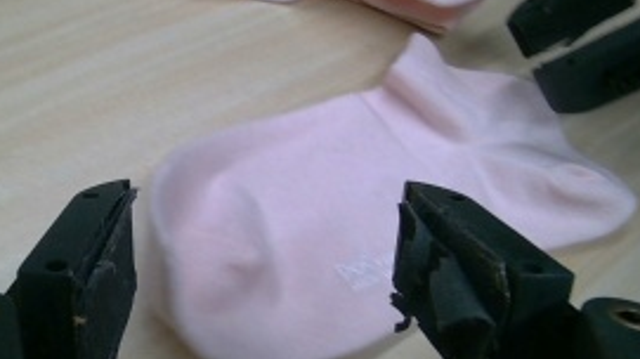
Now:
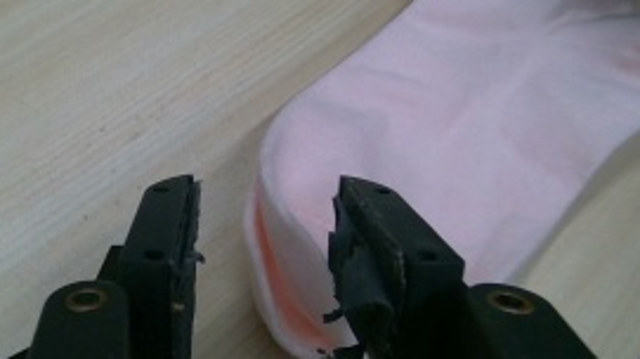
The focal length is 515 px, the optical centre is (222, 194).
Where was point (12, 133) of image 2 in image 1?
[130, 134]
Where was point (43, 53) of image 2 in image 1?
[161, 73]
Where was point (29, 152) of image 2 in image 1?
[144, 151]
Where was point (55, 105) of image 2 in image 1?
[168, 116]
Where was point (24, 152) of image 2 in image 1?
[139, 151]
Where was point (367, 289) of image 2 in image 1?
on the gripper
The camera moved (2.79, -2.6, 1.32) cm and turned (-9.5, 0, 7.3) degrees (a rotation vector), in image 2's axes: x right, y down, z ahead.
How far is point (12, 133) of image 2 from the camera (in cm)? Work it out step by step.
Match in image 1: (130, 134)
Lens distortion: small
Without the rotation = (130, 134) rotated by (9.5, 0, -7.3) degrees = (114, 58)
Shift in x = 114 - 12 = 102 px
Pixels from centre = 114 - 222 = -108 px
Depth = (focal length * move right - pixels from centre * move ahead) / shift = (515 * 2.79 - (-108) * 1.32) / 102 = (1436.85 - (-142.56)) / 102 = 1579.41 / 102 = 15.5 cm
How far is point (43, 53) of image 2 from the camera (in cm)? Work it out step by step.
Match in image 1: (161, 73)
Lens distortion: small
Without the rotation = (161, 73) rotated by (9.5, 0, -7.3) degrees = (136, -12)
Shift in x = 136 - 43 = 93 px
Pixels from centre = 136 - 222 = -86 px
Depth = (focal length * move right - pixels from centre * move ahead) / shift = (515 * 2.79 - (-86) * 1.32) / 93 = (1436.85 - (-113.52)) / 93 = 1550.37 / 93 = 16.7 cm
